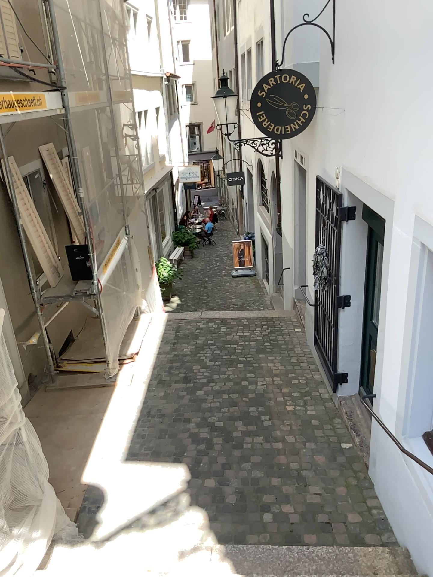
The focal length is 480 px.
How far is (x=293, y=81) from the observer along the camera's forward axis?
4.31 meters

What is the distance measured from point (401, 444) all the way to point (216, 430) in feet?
6.81

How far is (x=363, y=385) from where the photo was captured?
4.77 m

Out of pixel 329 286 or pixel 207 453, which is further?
pixel 329 286

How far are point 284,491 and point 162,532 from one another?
1.01 metres

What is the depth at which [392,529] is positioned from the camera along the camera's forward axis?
3.28m

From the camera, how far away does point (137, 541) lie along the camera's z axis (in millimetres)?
3229

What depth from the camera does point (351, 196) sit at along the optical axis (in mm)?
4250

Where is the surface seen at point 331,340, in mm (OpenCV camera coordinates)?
(1183, 555, 4965)

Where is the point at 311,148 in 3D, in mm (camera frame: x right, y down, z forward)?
(979, -1440, 4996)

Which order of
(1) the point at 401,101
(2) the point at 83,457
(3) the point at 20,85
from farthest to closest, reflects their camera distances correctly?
(2) the point at 83,457 → (3) the point at 20,85 → (1) the point at 401,101

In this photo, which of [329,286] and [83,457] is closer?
[83,457]

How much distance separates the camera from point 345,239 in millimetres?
4438

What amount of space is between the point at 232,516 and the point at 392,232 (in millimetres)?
2289

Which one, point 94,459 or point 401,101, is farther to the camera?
point 94,459

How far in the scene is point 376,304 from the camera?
4438 mm

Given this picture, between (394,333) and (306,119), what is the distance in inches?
93.3

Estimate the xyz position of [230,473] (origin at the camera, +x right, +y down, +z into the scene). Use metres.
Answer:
(0.11, 1.57, 4.02)

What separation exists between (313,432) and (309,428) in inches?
3.5

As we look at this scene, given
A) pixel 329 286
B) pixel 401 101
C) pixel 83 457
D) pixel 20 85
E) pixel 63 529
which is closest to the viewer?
pixel 401 101

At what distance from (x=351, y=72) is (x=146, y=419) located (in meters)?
3.71

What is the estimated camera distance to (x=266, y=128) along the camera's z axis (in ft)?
14.6

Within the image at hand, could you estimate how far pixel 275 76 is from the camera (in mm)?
4301
